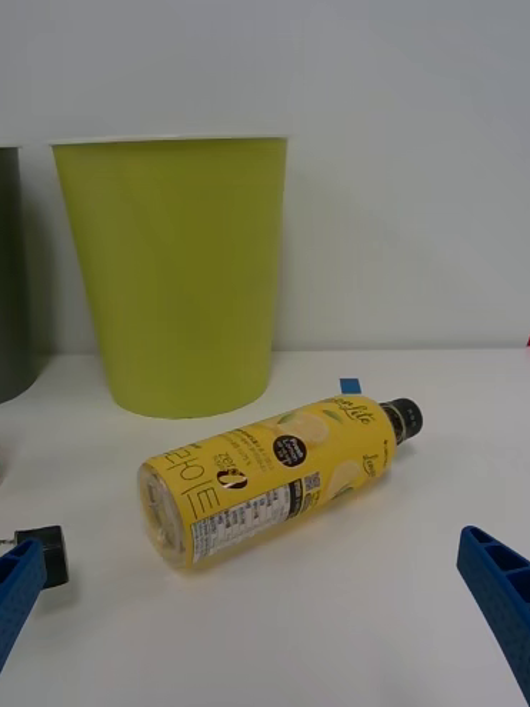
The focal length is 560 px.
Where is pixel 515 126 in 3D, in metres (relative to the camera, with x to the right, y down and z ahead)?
(0.247, -0.224, 0.570)

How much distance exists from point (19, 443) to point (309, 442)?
0.261 meters

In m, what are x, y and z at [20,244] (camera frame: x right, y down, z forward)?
(-0.231, -0.102, 0.529)

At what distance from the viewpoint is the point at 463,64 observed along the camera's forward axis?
54.8 cm

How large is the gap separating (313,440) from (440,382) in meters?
0.269

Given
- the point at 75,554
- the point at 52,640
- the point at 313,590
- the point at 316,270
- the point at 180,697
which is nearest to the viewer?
the point at 180,697

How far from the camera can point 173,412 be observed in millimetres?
489

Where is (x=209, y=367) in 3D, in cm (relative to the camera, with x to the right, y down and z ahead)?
(-4.8, 1.3, 47.8)

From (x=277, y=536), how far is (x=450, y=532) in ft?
0.355

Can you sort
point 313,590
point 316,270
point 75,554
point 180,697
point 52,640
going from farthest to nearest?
point 316,270 → point 75,554 → point 313,590 → point 52,640 → point 180,697

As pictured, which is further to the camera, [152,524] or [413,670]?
[152,524]

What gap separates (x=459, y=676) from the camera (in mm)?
250

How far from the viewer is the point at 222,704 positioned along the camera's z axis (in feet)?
0.777

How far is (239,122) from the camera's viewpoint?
562 mm

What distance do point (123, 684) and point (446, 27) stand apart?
0.585 metres

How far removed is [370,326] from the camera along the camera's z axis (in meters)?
0.648

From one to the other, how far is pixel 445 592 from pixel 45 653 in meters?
0.210

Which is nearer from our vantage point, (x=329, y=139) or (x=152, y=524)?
(x=152, y=524)

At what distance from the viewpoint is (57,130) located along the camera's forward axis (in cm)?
55.9

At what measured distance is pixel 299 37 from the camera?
0.535 metres

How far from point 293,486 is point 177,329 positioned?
188mm

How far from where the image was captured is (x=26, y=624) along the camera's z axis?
10.89 inches
